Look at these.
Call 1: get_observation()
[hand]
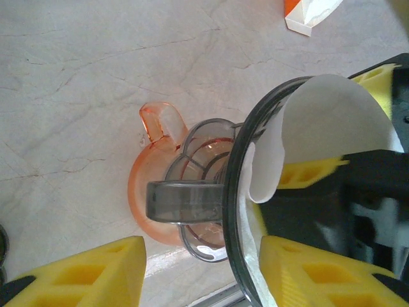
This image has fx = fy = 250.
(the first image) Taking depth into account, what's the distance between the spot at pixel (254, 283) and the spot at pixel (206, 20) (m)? 0.273 meters
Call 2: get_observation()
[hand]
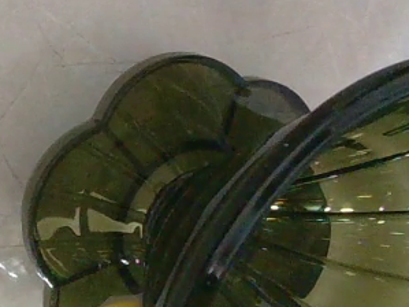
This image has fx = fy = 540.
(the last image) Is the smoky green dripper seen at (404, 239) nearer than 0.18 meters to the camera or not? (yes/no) Yes
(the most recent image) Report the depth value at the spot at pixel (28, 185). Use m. 0.150 meters
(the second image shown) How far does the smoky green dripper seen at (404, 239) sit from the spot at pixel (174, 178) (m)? 0.060 meters
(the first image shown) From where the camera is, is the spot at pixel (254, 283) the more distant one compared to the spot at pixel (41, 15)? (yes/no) No
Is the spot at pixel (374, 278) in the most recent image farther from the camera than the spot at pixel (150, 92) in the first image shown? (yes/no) No
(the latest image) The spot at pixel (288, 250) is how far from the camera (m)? 0.151 meters
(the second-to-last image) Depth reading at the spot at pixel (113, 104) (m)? 0.225 meters
